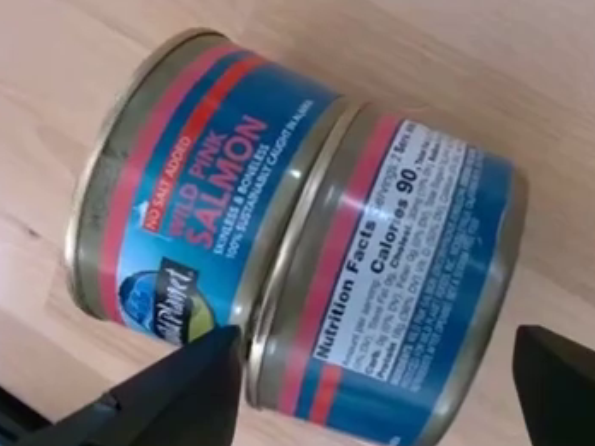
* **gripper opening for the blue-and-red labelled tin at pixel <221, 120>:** 43 mm
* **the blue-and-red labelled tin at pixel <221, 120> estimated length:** 72 mm
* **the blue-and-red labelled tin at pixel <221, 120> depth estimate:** 120 mm
